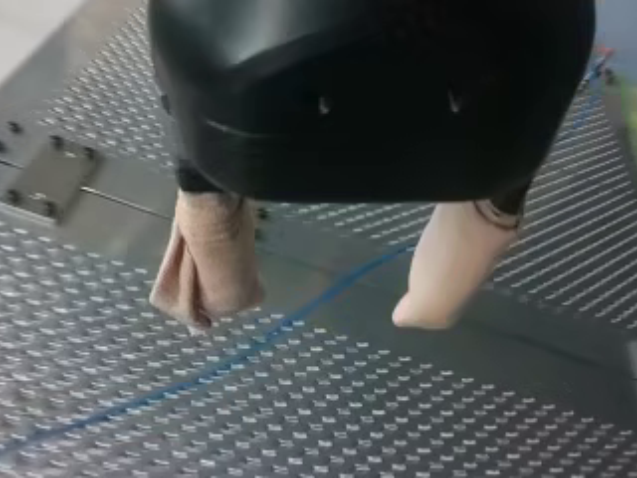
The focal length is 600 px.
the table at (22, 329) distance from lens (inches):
17.0
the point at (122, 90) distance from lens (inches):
25.9
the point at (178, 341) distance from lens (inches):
18.4
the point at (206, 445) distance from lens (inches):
16.5
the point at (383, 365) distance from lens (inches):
20.4
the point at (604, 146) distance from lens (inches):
36.8
